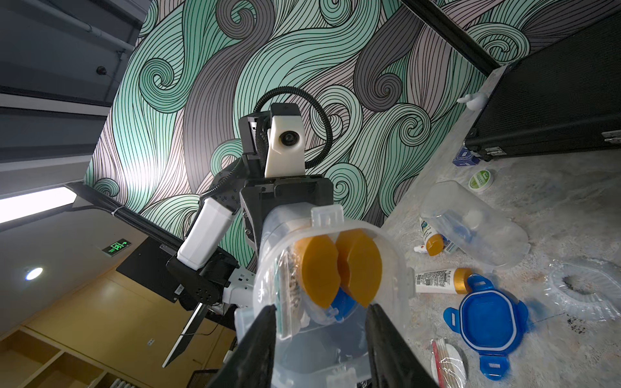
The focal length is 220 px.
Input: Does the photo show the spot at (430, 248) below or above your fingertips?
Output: above
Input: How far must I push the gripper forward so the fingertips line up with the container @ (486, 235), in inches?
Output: 8.0 in
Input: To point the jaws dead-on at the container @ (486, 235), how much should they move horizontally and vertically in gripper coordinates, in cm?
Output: right: 25.1 cm, down: 11.2 cm
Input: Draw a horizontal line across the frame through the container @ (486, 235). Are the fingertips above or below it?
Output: below
